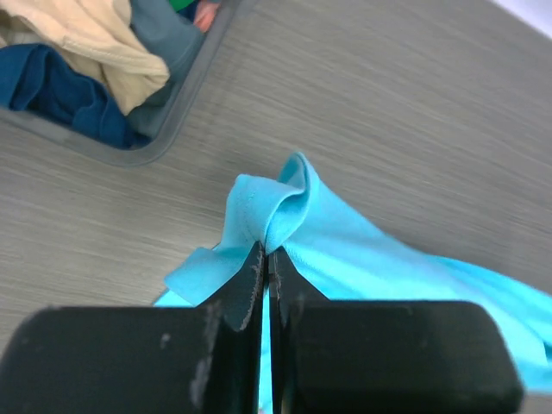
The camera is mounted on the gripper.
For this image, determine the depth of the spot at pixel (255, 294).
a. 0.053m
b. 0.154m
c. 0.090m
c

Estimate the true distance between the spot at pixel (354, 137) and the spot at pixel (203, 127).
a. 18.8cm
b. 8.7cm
a

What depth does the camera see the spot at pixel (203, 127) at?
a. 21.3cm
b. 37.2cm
b

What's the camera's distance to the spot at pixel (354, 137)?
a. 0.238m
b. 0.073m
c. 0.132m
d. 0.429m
d

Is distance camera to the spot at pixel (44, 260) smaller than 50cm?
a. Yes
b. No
a

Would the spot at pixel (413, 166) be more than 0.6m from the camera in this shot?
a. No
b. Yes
a

